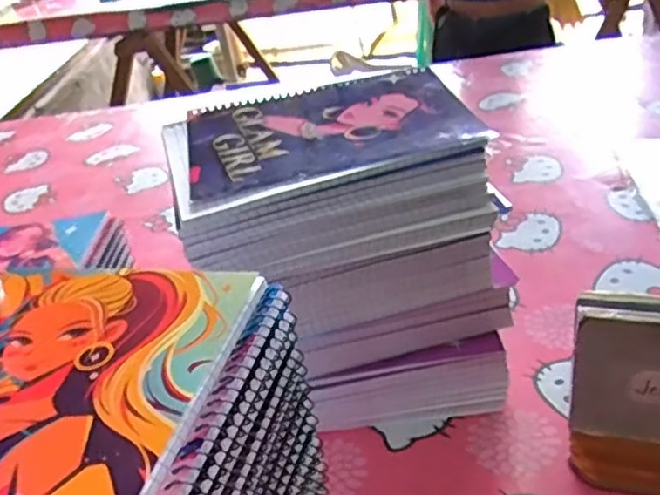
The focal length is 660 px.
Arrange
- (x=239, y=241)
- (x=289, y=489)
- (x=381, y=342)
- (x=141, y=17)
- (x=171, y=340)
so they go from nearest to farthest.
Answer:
(x=171, y=340) → (x=289, y=489) → (x=239, y=241) → (x=381, y=342) → (x=141, y=17)

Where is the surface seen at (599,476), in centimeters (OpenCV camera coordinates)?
(18.9, 16.1, 45.4)

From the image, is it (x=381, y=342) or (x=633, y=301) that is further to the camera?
(x=381, y=342)

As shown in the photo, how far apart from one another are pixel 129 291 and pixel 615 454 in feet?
1.16

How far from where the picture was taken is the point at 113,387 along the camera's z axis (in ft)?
0.90

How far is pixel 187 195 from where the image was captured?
1.356ft

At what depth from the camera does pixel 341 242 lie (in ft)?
1.40

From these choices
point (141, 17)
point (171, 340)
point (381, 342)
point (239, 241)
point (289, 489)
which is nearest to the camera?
point (171, 340)

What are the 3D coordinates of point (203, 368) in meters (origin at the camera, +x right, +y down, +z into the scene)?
(-0.052, 0.050, 0.275)

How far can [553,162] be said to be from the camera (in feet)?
2.78

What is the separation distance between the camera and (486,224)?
438mm

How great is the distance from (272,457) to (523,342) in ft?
1.13

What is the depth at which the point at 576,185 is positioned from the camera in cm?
78.3

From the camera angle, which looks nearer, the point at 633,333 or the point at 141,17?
the point at 633,333

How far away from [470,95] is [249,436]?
0.99 metres

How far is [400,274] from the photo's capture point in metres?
0.45

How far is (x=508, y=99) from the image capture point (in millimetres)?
1019

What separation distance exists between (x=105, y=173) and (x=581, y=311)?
2.587 ft

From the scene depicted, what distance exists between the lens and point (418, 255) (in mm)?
446

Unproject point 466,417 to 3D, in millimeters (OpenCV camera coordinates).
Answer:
(109, 137, 526)

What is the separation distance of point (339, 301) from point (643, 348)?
20.7 cm

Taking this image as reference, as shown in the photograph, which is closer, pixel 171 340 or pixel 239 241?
pixel 171 340

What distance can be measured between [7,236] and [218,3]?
157.8 cm
